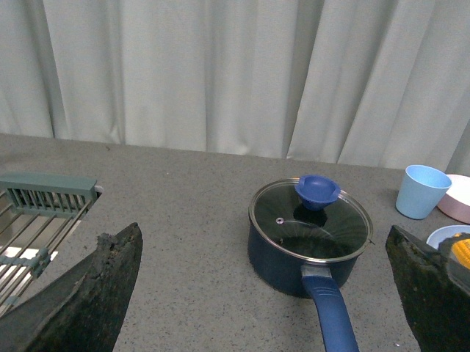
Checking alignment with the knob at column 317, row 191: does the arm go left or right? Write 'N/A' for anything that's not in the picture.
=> Looks like right.
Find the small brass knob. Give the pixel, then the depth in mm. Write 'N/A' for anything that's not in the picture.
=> N/A
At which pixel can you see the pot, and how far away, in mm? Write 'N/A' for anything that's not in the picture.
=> column 283, row 257, 355 millimetres
